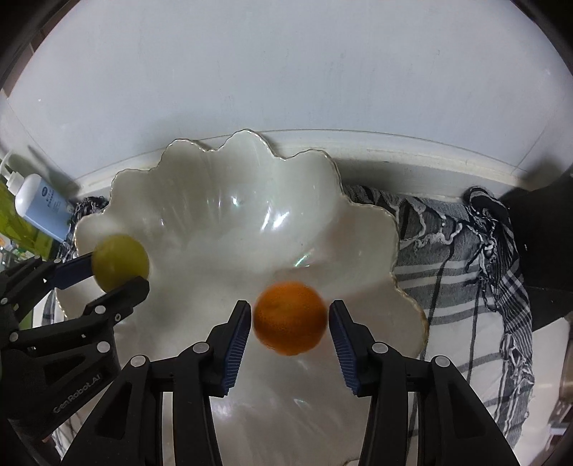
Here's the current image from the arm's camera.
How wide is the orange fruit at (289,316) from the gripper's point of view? 3.8 centimetres
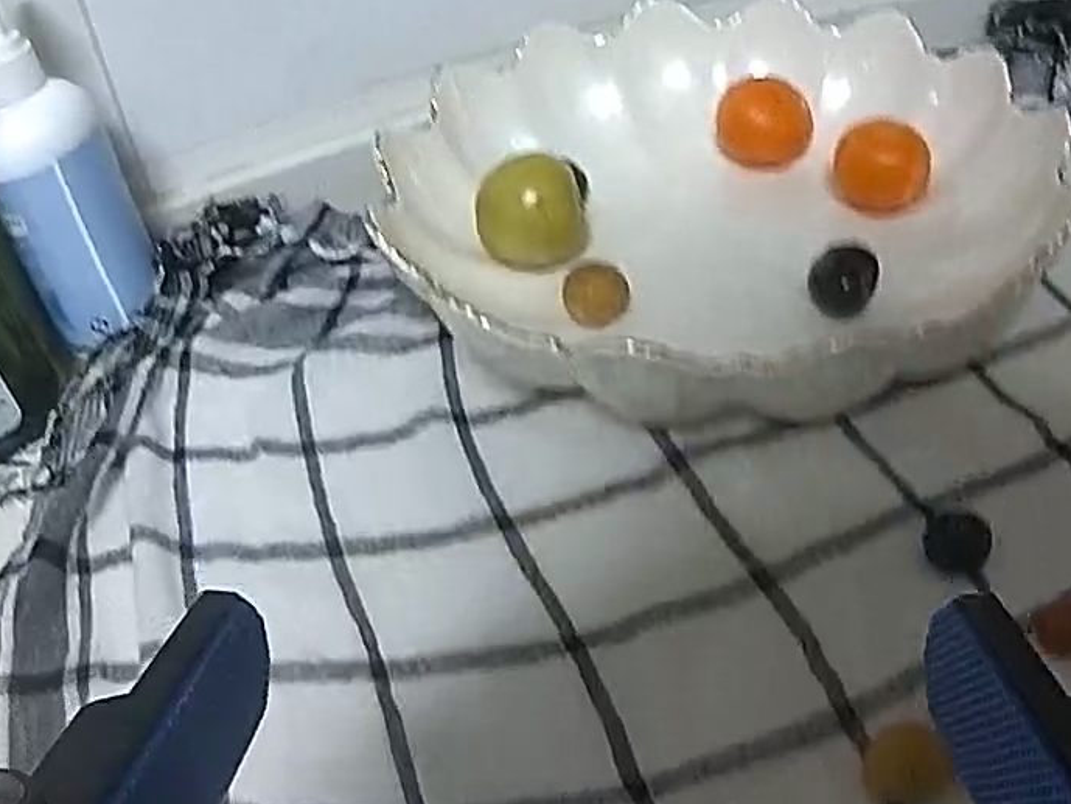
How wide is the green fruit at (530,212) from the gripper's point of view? 4.5 centimetres
